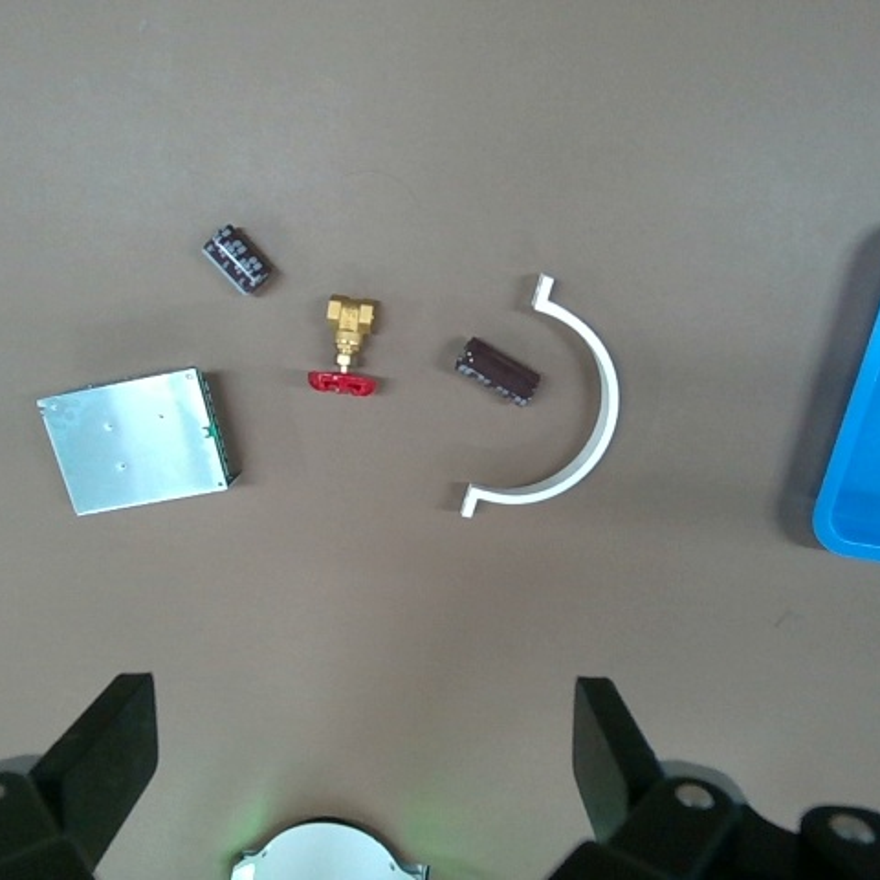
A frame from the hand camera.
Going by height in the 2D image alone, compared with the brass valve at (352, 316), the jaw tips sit lower.
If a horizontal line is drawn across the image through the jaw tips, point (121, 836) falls below it.
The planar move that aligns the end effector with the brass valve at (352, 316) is 3 cm left and 13 cm up.
